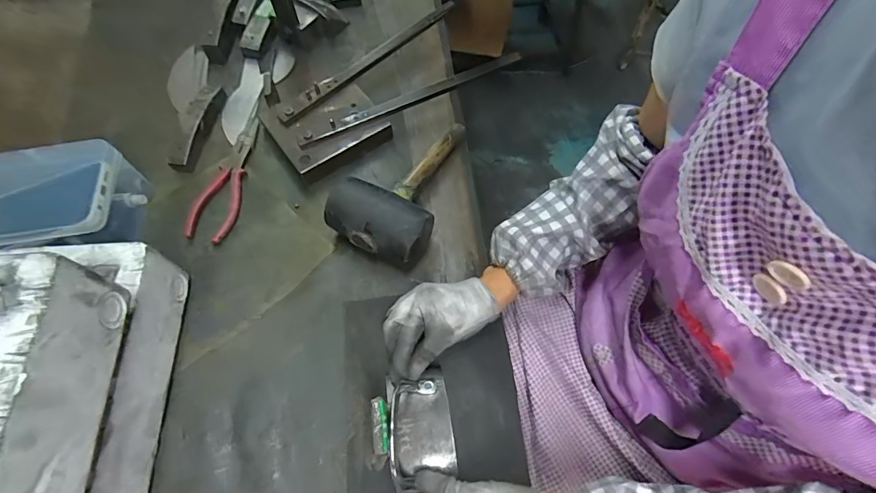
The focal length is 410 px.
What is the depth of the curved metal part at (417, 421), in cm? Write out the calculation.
Edge pixels: (401, 380), (416, 492)
Real size parallel to the image plane: about 11.0 cm
Size in the image = sqrt((416 - 401)^2 + (492 - 380)^2) = 113 px
Distance from the camera = focal length * real size / size in the image = 410 * 11.0 / 113 = 39.9 cm
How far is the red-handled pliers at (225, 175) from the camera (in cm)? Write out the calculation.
Edge pixels: (259, 124), (185, 234)
Real size parallel to the image plane: about 17.4 cm
Size in the image = sqrt((259 - 185)^2 + (234 - 124)^2) = 133 px
Distance from the camera = focal length * real size / size in the image = 410 * 17.4 / 133 = 53.6 cm
